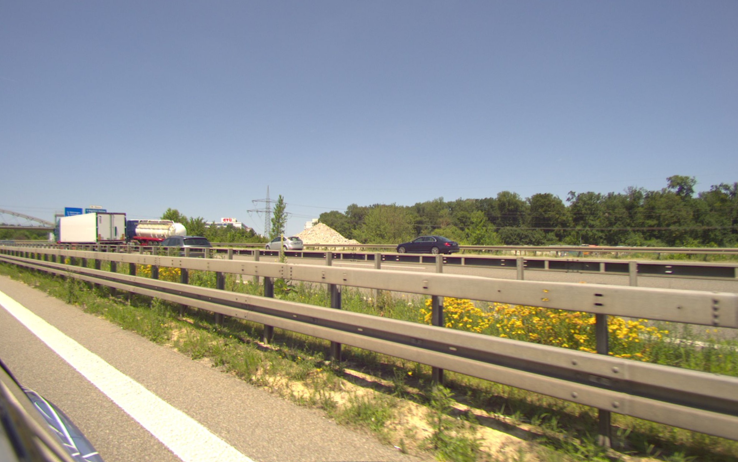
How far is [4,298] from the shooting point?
9421 millimetres

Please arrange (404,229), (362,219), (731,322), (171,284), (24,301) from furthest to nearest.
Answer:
1. (404,229)
2. (362,219)
3. (171,284)
4. (24,301)
5. (731,322)

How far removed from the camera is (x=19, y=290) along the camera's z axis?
11.0m

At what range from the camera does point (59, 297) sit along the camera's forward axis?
9451 millimetres

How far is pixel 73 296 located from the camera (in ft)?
28.6

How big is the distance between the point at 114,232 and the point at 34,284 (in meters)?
27.9

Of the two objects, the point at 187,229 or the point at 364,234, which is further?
the point at 364,234

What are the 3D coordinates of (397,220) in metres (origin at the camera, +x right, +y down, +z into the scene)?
(5.11, -1.74, 69.48)

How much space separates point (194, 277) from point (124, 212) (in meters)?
33.8

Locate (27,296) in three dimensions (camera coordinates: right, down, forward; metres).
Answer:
(-8.81, 1.64, 9.77)

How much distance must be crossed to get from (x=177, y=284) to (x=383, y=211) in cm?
5855

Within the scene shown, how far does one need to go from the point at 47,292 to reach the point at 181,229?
28.2 m

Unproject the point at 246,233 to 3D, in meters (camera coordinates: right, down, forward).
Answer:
(-19.83, 0.40, 61.78)

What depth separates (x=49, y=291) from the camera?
10.3 meters

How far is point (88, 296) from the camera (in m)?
9.36

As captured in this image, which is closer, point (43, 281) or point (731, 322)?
point (731, 322)

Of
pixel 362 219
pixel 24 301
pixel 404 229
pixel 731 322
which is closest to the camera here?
pixel 731 322

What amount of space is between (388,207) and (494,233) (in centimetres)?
2519

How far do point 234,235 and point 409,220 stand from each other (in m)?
31.8

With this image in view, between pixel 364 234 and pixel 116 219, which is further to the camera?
pixel 364 234

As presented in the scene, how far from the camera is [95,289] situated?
10102 mm

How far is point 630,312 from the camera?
2390 millimetres

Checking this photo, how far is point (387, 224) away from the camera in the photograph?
222 ft
